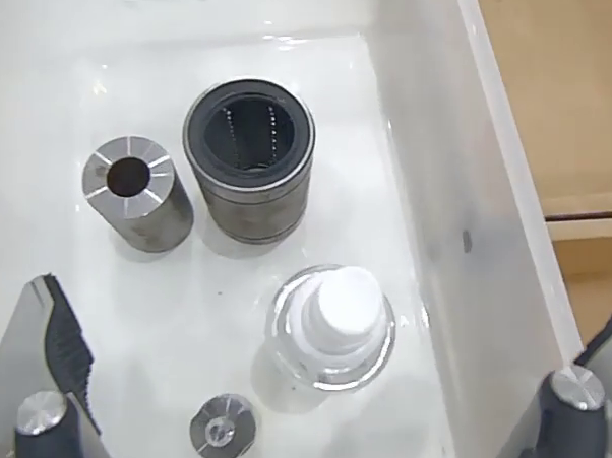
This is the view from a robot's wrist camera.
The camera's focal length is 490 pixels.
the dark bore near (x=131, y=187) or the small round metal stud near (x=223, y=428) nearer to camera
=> The small round metal stud.
